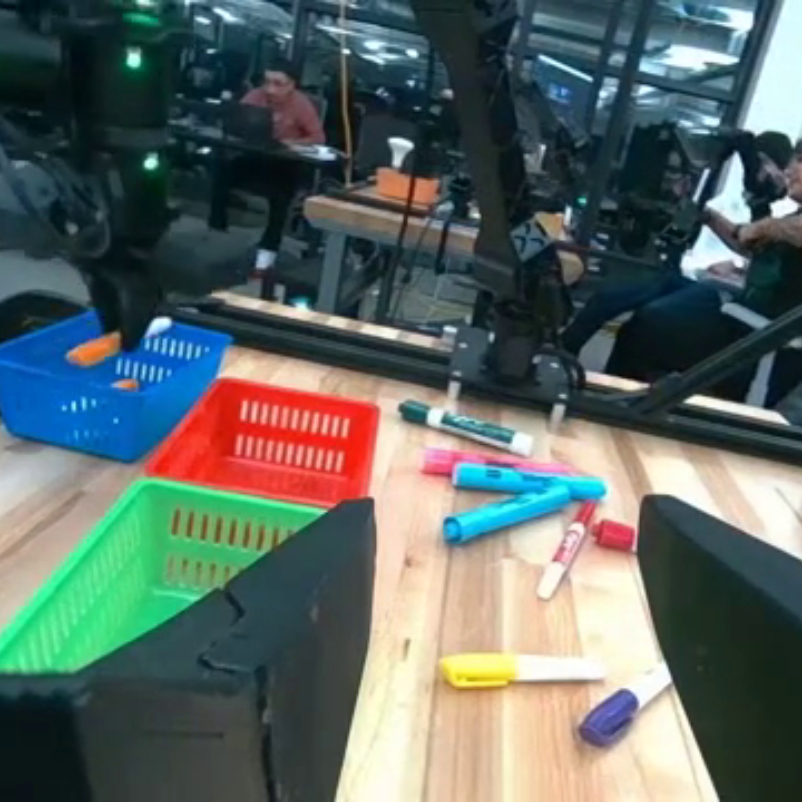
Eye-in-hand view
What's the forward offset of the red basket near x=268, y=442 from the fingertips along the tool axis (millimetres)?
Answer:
374 millimetres
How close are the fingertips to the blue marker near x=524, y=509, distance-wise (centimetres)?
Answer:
39.8 centimetres
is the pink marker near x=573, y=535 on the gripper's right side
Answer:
yes
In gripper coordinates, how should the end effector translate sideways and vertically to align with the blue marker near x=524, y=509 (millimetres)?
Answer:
42 millimetres to the right and 182 millimetres down
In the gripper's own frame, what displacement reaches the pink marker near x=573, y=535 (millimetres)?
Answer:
74 millimetres to the right, 194 millimetres down and 336 millimetres forward
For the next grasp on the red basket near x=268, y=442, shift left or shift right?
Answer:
left
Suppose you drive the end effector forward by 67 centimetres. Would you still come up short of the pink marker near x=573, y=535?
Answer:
no
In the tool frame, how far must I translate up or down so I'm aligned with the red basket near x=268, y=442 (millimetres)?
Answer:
141 millimetres down
